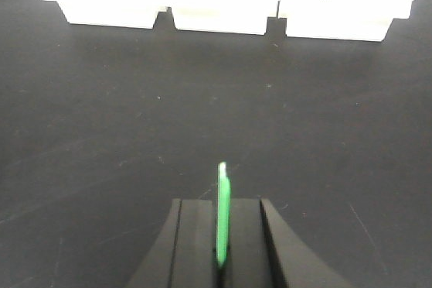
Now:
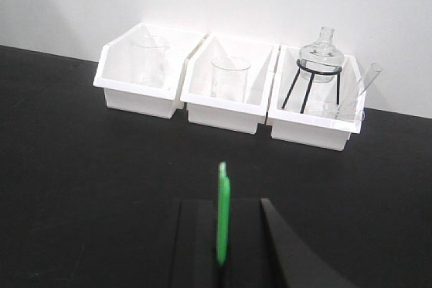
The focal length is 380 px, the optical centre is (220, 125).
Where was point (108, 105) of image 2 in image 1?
[70, 21]
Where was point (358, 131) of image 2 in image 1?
[405, 16]
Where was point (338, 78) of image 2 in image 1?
out of view
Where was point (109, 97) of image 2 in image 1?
[67, 10]
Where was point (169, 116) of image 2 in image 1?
[151, 25]
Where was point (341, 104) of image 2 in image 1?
out of view
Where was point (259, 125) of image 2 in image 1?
[269, 19]
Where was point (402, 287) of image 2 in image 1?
out of view
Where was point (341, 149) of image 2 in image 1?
[382, 38]
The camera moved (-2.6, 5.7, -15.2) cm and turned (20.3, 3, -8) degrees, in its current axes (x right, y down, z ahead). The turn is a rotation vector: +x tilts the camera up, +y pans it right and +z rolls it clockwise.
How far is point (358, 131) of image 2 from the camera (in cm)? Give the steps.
Match in image 1: (405, 16)
Lens distortion: small
Corrected for the turn = (405, 16) rotated by (-20.3, -3, 8) degrees = (380, 178)
Shift in y = 178 - 131 = 47 px
Pixels from centre = 178 - 125 = 53 px
Depth = (focal length * move down - pixels from centre * move ahead) / shift = (380 * 5.7 - 53 * (-15.2)) / 47 = (2166 - (-805.6)) / 47 = 2971.6 / 47 = 63.2 cm
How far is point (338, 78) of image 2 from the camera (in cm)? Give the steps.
Match in image 1: out of view, so can't triangulate
Depth: about 68.7 cm
